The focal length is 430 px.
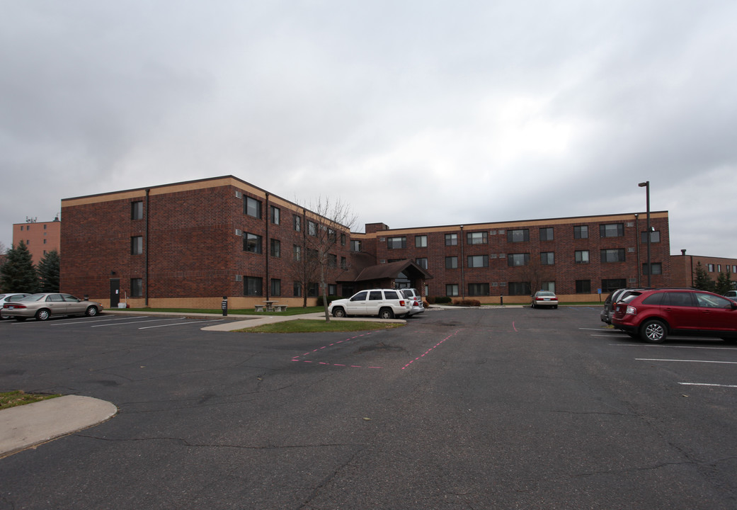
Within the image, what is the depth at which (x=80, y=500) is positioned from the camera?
11.5 ft

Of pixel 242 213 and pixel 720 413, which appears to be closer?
pixel 720 413

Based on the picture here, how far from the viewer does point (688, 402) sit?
6.29m

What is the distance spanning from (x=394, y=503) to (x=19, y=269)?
53846 mm

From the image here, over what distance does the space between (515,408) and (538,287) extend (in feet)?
144

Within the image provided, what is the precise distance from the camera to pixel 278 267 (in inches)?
1356

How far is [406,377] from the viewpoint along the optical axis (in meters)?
8.05

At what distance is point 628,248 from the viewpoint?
46250 mm

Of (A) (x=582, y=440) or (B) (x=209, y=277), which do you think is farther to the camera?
(B) (x=209, y=277)

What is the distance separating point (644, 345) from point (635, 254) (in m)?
39.1

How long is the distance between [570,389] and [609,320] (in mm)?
10236

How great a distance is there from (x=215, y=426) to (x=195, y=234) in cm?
2622

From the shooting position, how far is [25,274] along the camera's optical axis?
44125 millimetres

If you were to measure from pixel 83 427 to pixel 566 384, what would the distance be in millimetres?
7250

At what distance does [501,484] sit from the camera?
3664mm

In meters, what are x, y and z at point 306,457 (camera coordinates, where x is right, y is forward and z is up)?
(-0.62, 4.29, -2.00)

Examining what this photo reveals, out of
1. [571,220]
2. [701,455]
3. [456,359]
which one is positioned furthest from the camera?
[571,220]

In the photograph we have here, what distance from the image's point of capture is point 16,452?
4.61 m

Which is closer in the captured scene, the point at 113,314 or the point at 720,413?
the point at 720,413

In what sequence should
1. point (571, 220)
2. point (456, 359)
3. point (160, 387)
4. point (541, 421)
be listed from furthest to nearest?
point (571, 220) > point (456, 359) > point (160, 387) > point (541, 421)

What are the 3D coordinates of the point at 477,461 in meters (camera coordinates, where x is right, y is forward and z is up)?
(1.05, 4.16, -1.98)

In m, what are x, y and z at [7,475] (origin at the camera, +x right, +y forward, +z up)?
(-3.35, 4.02, -2.05)

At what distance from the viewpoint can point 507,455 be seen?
14.1ft
